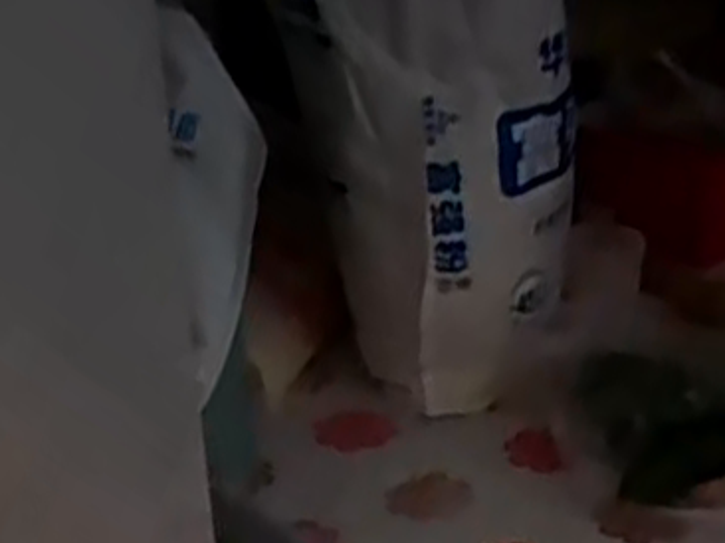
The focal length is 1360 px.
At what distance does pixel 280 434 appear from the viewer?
918 mm

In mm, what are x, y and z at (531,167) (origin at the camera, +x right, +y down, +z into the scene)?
(107, -66, 851)

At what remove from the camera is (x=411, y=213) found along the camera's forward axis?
0.89 meters

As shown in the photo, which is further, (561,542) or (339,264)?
(339,264)

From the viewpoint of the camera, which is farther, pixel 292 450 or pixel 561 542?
pixel 292 450

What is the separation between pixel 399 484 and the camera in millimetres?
866

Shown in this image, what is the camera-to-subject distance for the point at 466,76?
2.808ft

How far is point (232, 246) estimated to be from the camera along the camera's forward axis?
2.350ft

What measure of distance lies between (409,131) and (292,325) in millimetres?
190

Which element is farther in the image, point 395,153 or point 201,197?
point 395,153

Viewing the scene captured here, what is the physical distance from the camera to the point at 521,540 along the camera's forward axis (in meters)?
0.79

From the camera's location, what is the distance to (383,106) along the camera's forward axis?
0.87 metres

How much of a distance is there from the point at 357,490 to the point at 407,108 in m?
0.24

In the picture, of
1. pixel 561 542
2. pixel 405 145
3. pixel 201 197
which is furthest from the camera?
pixel 405 145

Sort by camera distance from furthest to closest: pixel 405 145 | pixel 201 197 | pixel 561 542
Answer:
1. pixel 405 145
2. pixel 561 542
3. pixel 201 197

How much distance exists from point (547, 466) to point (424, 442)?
87 millimetres

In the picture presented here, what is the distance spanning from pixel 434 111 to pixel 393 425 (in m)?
0.22

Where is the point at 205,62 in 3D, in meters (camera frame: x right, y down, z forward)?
(-0.080, -0.107, 0.702)

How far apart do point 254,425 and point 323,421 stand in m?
0.06

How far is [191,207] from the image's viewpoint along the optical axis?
0.70m

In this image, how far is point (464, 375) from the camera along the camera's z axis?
0.92m

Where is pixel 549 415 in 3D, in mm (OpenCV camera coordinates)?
(121, 93, 872)

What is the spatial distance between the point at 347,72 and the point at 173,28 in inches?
8.49
